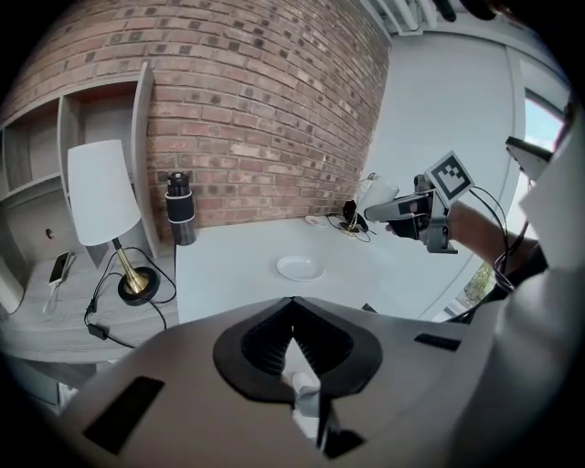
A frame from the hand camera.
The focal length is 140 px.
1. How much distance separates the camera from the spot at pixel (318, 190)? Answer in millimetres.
890 millimetres
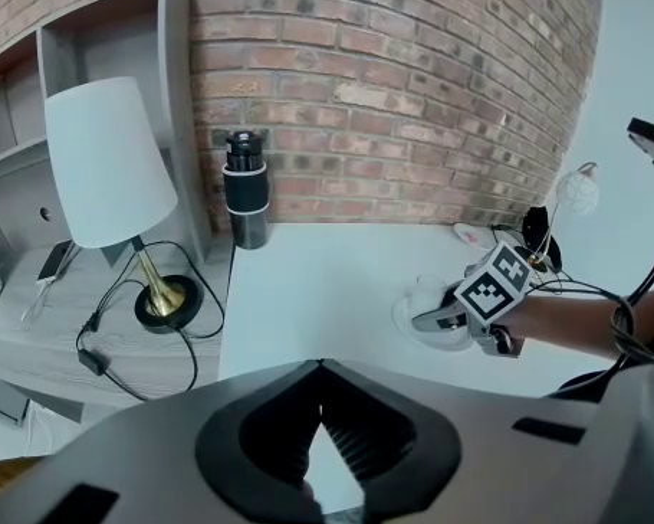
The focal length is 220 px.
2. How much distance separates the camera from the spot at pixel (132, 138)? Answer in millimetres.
172 millimetres
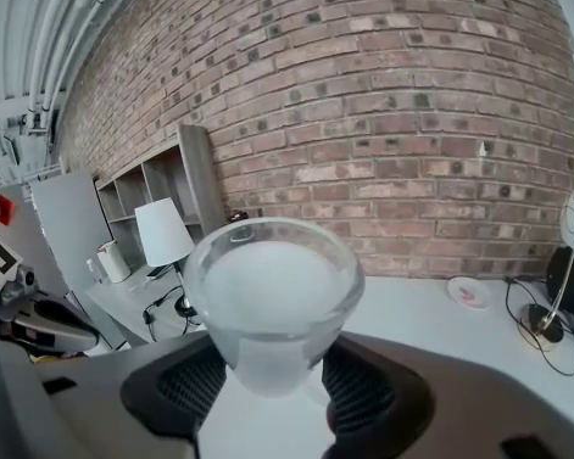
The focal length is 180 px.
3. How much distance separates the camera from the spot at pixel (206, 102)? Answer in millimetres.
566 millimetres
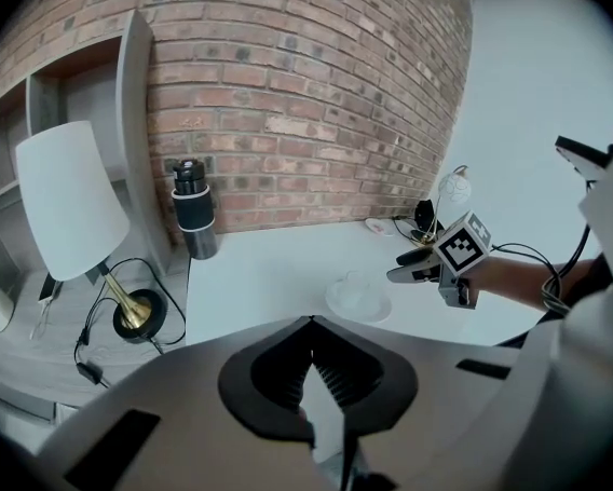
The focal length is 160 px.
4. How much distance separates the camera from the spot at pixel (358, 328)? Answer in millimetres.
86 millimetres
